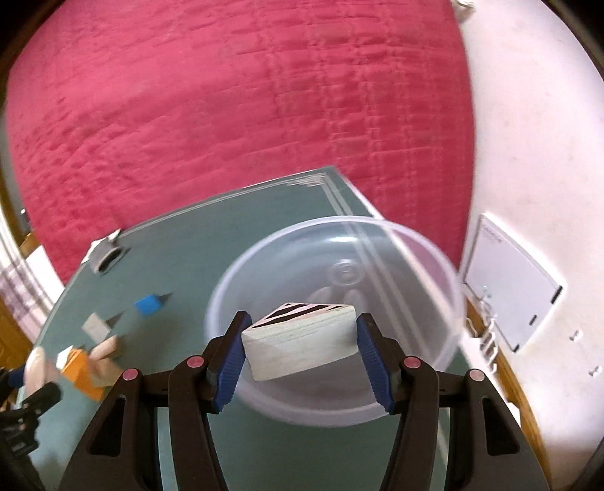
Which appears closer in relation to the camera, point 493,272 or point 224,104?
point 224,104

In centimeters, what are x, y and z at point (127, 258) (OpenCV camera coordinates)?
(-38.0, 0.5, 40.0)

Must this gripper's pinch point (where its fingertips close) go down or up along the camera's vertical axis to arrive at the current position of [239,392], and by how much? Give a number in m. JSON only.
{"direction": "down", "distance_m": 0.055}

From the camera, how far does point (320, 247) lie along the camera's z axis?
278 millimetres

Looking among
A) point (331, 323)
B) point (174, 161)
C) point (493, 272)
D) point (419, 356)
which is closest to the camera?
point (331, 323)

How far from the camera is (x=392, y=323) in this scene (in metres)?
0.189

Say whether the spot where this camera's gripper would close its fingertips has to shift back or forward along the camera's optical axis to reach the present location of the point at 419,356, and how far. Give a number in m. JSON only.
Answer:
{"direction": "forward", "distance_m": 0.028}

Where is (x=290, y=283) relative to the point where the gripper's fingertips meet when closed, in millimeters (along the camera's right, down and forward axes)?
(-15, -6, 122)

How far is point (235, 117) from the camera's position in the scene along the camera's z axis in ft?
1.495

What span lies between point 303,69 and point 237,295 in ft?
1.645

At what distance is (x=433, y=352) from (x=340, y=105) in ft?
1.759

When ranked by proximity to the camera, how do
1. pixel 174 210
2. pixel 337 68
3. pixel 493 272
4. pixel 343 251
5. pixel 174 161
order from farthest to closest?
pixel 493 272 > pixel 174 210 > pixel 174 161 > pixel 337 68 > pixel 343 251

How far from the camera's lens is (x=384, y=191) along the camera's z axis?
595 millimetres

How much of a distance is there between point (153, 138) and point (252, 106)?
266 mm

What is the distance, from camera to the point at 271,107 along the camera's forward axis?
0.455 meters

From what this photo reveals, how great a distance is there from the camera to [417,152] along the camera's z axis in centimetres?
54.0

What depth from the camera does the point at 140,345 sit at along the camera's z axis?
0.709ft

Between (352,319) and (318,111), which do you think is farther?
(318,111)

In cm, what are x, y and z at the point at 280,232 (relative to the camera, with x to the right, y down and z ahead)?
(-2.7, -2.7, 27.4)

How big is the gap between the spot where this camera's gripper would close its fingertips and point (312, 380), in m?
0.070

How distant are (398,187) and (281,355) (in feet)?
1.998

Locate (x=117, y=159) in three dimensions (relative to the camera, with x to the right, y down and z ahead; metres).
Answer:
(-0.506, -0.263, 0.442)

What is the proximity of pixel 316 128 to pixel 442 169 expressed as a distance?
39.6 cm

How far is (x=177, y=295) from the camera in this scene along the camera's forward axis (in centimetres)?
27.7

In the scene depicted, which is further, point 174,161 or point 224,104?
point 174,161

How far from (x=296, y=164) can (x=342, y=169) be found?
0.385 ft

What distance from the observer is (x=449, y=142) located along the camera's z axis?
52.7 cm
